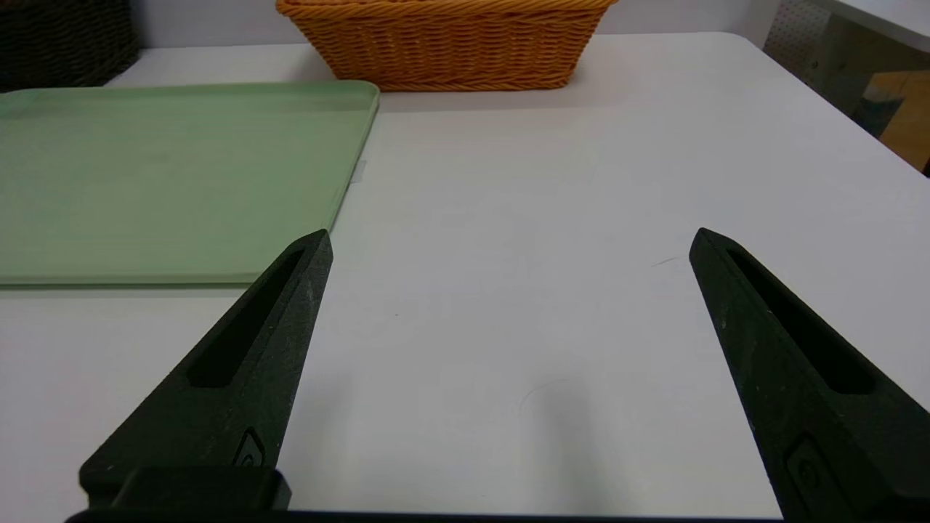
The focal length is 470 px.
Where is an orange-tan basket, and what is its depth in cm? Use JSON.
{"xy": [405, 44], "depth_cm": 41.4}
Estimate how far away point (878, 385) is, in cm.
7.2
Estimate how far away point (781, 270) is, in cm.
26.2
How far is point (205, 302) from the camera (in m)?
0.26
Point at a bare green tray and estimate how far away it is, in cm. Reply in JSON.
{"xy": [169, 180], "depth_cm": 34.7}
